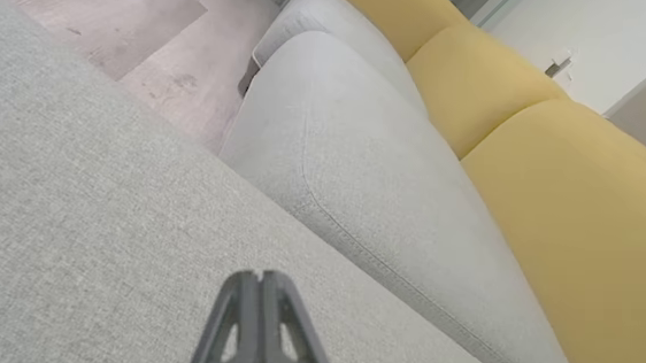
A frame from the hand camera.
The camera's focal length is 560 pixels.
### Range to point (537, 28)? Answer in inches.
110.0

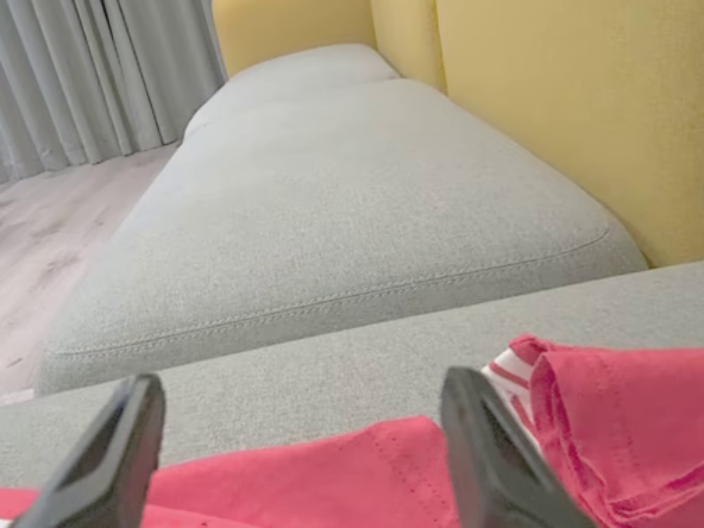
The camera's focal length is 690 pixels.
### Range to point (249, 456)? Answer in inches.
8.6

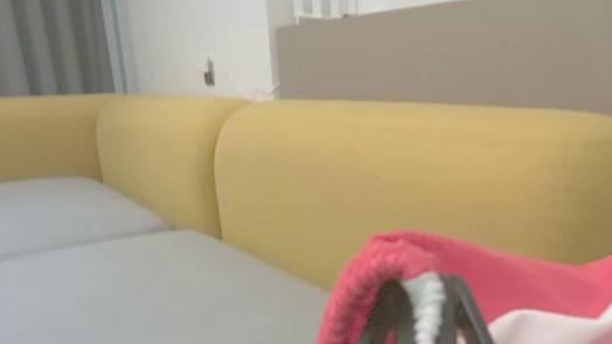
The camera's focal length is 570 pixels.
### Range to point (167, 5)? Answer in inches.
103.0

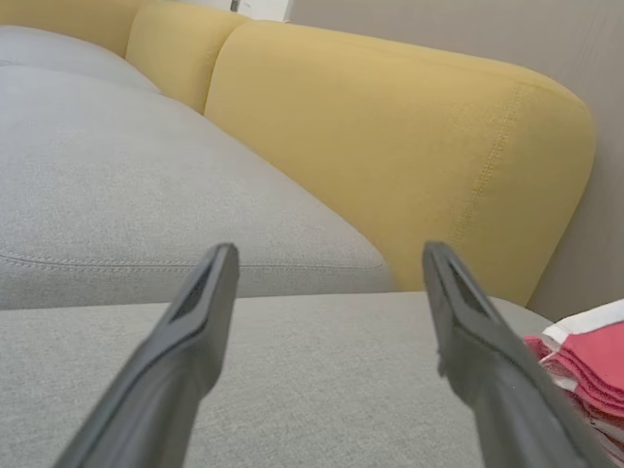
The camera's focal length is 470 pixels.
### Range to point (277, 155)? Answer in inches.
43.5

